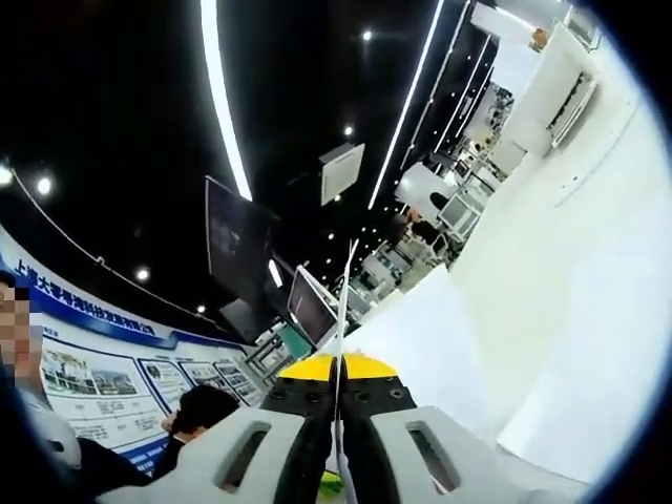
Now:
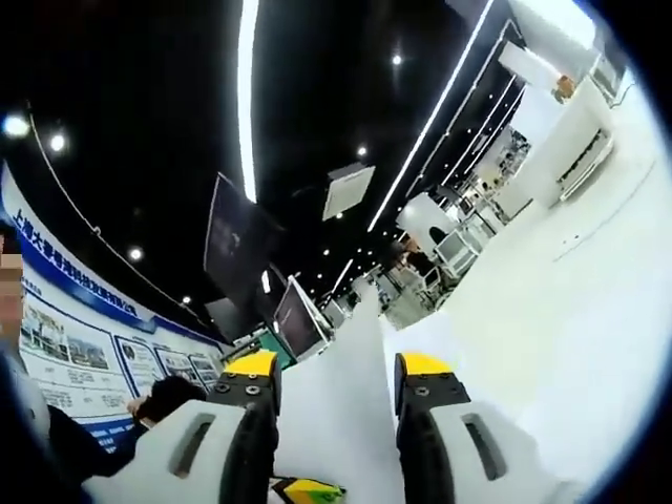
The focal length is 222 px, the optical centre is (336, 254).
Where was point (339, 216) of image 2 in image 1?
[337, 199]
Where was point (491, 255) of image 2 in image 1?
[493, 213]
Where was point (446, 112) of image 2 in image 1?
[427, 79]
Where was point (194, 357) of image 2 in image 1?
[219, 364]
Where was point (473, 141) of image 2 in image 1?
[458, 104]
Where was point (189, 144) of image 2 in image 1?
[175, 156]
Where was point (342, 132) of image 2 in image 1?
[328, 114]
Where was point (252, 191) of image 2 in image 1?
[245, 187]
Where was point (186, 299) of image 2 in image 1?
[201, 308]
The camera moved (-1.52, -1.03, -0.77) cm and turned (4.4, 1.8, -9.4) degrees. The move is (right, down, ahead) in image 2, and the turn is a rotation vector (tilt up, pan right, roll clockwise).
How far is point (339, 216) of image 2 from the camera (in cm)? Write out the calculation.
Same point in image 1: (337, 199)
Lens distortion: small
Without the rotation = (337, 199) rotated by (-4.4, -1.8, 9.4) degrees = (338, 217)
Parallax in x = 338 - 339 = -1 px, too small to triangulate
Estimated depth ~ 458.2 cm
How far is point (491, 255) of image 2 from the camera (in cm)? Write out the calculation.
Same point in image 1: (493, 213)
Lens distortion: too large to triangulate
Estimated depth ~ 65.1 cm
